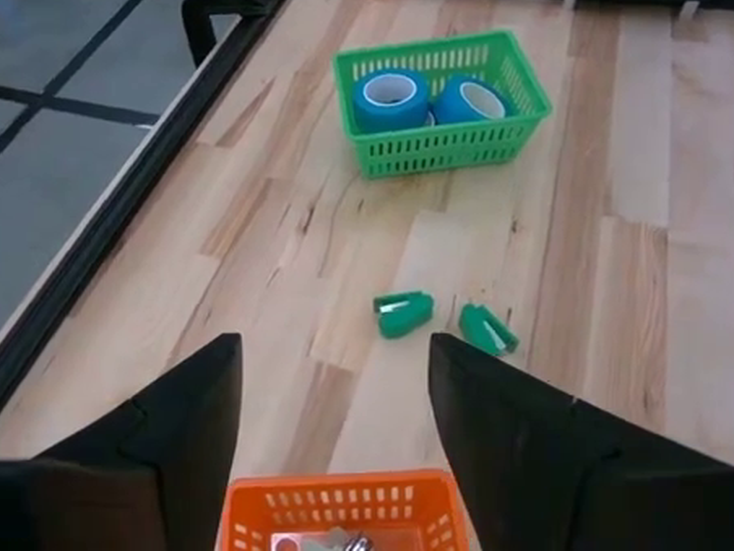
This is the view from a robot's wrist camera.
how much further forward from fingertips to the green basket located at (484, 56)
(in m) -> 0.390
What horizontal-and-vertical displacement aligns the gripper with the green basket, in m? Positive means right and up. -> 0.156, 0.069
